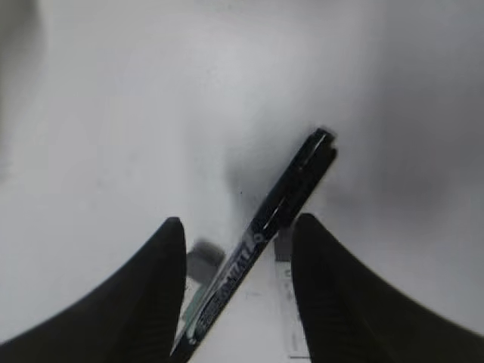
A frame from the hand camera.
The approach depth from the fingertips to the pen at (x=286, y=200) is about 3cm.
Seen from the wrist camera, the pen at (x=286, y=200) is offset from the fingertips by 2cm to the right.
